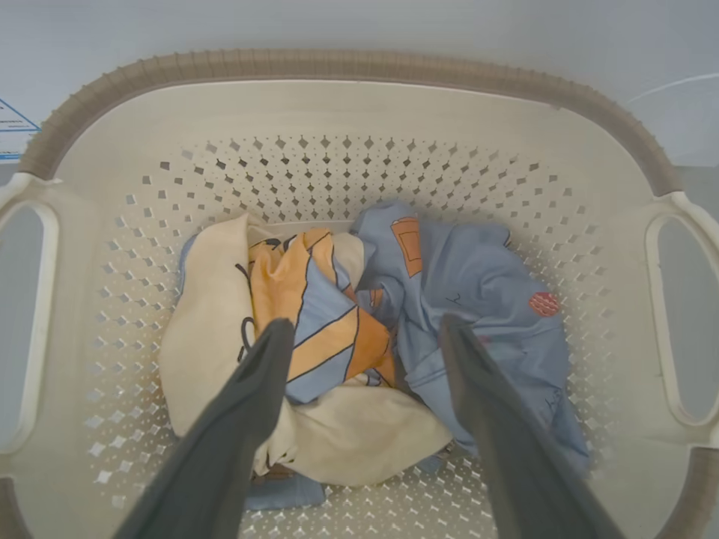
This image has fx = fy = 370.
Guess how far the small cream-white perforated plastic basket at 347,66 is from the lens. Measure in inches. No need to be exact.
Roughly 7 inches from the viewpoint.

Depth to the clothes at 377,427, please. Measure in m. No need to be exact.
It's about 0.21 metres away.

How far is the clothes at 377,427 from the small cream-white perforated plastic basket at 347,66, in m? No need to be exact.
Roughly 0.19 metres.

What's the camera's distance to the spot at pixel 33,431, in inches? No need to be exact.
Approximately 6 inches.

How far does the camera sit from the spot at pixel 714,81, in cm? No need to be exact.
Roughly 18 centimetres.

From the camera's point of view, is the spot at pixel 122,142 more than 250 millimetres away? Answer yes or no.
No

